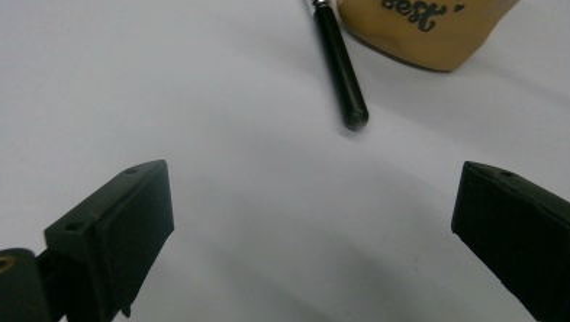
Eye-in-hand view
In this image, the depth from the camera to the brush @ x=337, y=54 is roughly 155 mm.
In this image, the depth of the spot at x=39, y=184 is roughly 129 mm.
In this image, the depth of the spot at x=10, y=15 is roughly 174 mm.
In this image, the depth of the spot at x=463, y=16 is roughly 135 mm.
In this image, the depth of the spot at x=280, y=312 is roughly 111 mm.
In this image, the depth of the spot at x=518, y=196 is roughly 72 mm.
